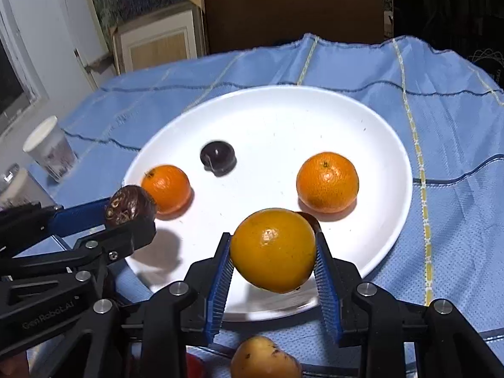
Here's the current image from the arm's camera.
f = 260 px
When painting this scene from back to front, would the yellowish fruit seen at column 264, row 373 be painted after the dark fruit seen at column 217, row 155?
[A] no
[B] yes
[B] yes
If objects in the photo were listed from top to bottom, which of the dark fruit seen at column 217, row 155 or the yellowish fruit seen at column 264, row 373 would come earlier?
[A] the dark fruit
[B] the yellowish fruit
[A] the dark fruit
